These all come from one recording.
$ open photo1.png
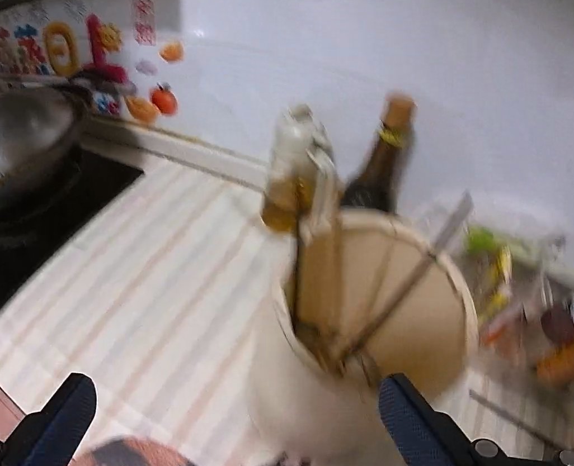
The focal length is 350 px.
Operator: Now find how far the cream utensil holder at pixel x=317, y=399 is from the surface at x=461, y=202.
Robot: approximately 362mm
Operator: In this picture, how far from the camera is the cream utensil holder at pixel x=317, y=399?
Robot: approximately 184mm
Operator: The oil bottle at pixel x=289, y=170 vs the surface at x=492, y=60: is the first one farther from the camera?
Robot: yes
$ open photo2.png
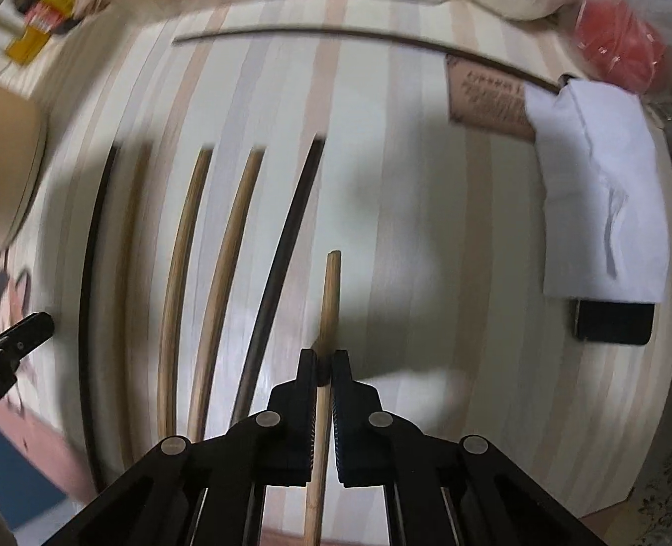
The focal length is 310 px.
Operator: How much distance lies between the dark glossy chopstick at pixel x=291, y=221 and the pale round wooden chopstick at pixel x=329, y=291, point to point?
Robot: approximately 36mm
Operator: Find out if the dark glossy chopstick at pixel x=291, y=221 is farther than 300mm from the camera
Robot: no
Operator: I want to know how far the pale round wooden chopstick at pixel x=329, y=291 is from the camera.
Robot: approximately 129mm
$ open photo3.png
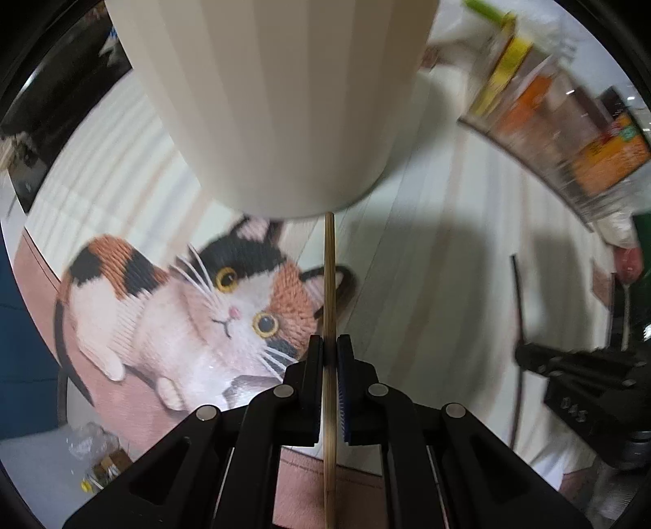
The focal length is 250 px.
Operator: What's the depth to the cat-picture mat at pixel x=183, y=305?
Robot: approximately 152mm
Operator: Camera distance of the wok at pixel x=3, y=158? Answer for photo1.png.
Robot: approximately 364mm
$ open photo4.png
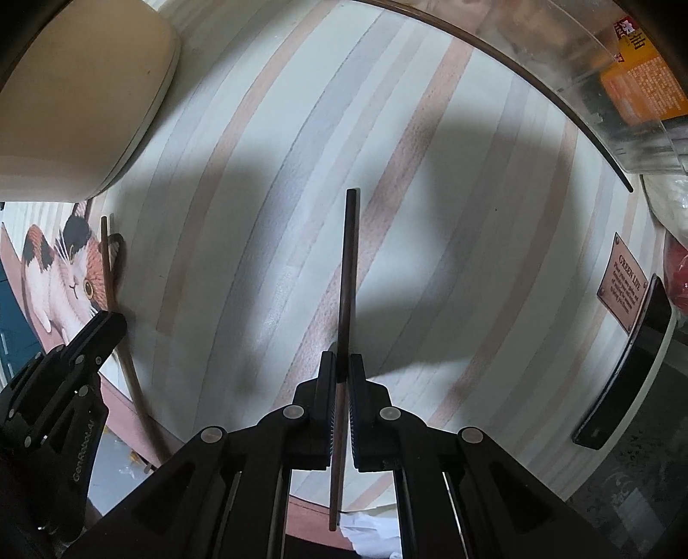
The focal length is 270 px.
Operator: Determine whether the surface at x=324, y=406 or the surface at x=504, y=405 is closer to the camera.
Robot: the surface at x=324, y=406
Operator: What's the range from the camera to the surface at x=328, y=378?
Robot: approximately 103mm
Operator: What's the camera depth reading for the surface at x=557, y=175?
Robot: approximately 120mm
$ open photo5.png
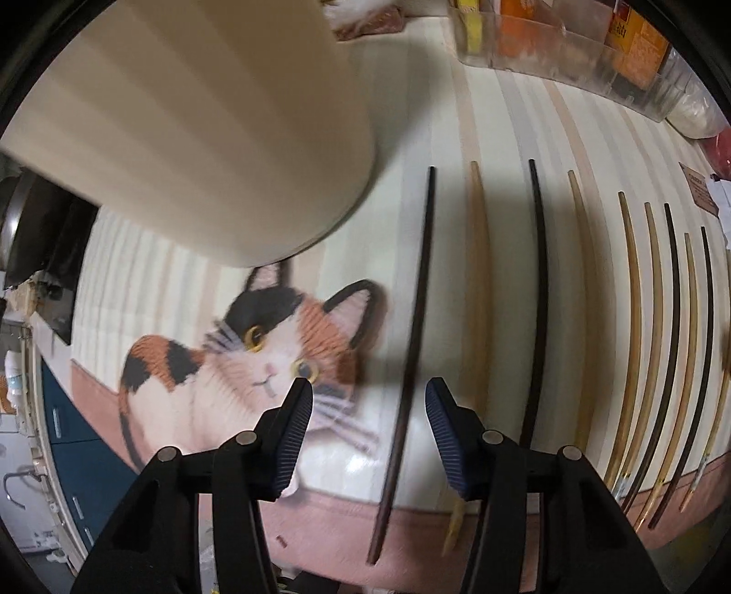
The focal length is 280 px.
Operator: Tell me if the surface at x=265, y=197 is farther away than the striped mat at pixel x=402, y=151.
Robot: no
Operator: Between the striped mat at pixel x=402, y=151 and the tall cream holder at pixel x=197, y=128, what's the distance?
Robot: approximately 152mm
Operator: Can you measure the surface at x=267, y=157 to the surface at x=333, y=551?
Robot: approximately 236mm
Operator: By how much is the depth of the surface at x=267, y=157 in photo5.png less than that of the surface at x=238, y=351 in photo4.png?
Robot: 61mm
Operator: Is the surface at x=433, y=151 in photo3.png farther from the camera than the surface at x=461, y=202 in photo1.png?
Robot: no
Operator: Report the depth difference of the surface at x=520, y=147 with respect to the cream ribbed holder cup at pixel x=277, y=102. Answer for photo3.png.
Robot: approximately 117mm
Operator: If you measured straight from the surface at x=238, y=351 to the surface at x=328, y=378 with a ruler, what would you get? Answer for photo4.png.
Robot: approximately 87mm
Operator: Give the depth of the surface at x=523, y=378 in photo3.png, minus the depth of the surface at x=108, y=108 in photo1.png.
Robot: -458mm
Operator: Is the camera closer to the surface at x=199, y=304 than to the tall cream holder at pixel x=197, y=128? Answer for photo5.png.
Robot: no
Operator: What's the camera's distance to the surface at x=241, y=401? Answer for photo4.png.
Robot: approximately 172mm
